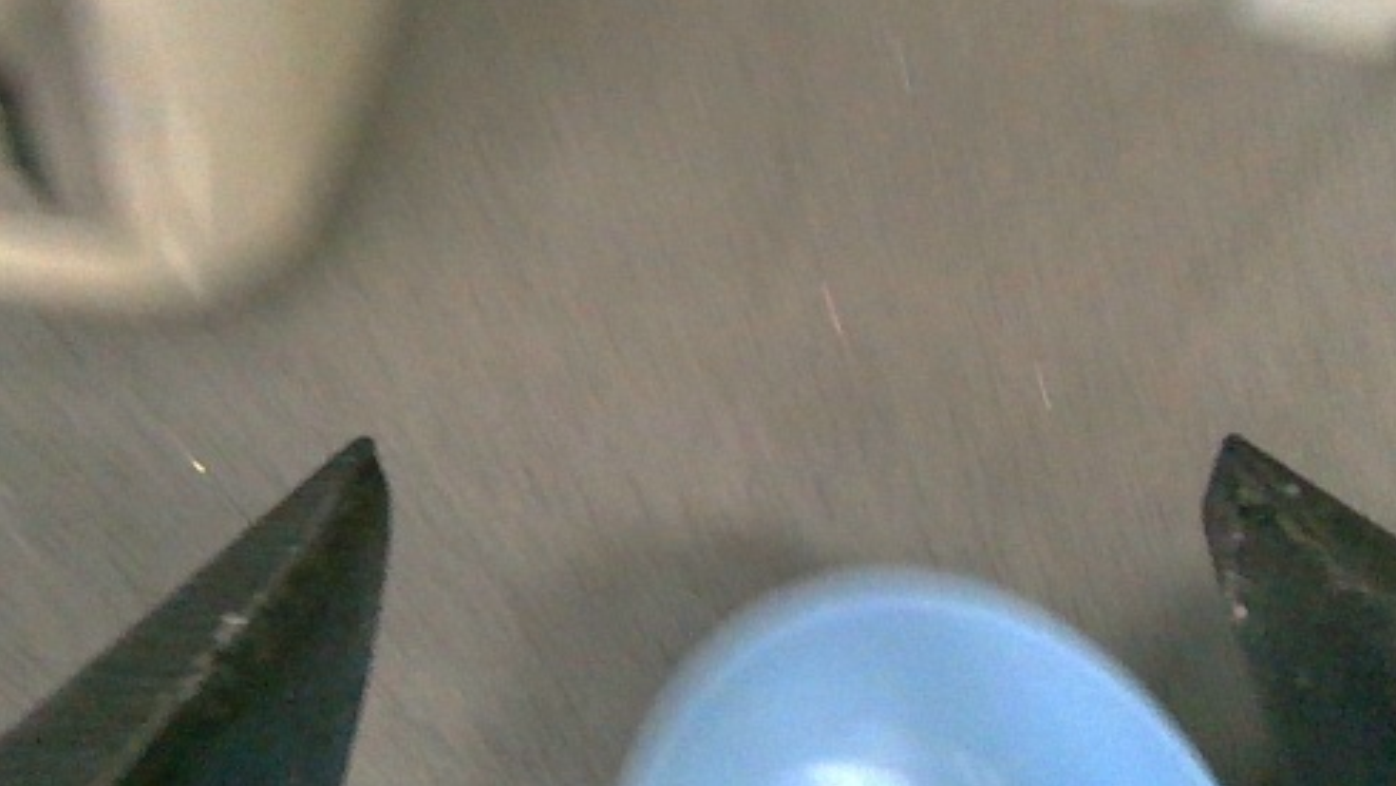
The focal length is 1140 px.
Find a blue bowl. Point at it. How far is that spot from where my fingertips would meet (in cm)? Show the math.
Where the fingertips would meet: at (776, 478), depth ≈ 10.2 cm
Blue bowl: at (890, 736), depth ≈ 25.3 cm
Forward = object depth - fingertip depth = 25.3 - 10.2 = 15.1 cm
Right of the fingertips ≈ 3.9 cm
Down from the fingertips ≈ 9.0 cm
Distance = √(forward² + right² + down²) = √(15.1² + 3.9² + 9.0²) = 18.0 cm
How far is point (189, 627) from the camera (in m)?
0.074
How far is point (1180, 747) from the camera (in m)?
0.223
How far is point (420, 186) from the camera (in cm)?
32.8
